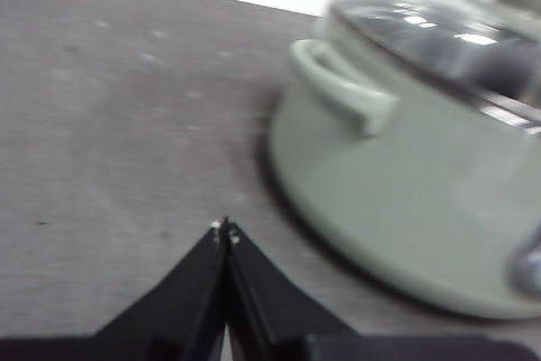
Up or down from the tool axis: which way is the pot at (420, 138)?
It's down in the gripper's frame.
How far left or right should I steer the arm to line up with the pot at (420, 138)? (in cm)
My estimate is 10.2 cm right.
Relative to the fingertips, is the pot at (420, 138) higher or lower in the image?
The pot at (420, 138) is higher in the image.
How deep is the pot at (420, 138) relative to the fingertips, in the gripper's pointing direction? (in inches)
I'd say 5.2 in.
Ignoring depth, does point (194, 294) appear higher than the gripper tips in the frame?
No.
